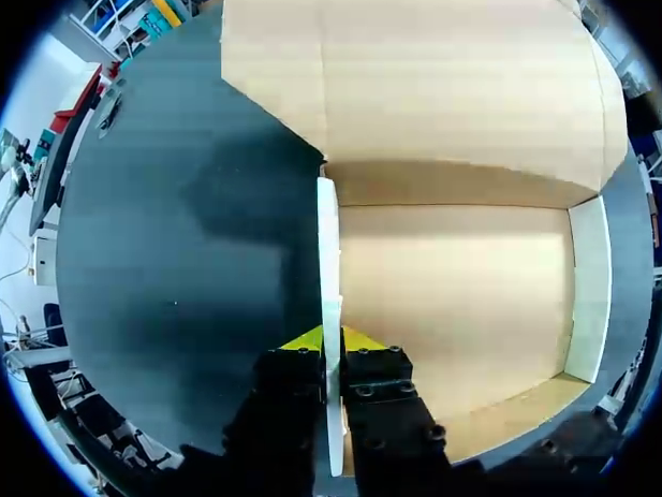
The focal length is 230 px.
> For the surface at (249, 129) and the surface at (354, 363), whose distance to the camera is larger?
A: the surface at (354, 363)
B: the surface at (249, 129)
B
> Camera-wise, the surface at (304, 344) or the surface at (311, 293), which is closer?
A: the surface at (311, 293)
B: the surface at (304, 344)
B
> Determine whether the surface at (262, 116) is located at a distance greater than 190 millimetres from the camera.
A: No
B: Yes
A
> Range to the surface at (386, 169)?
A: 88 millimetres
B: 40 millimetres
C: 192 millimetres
A
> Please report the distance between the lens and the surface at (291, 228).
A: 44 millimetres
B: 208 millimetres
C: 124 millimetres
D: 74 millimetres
C
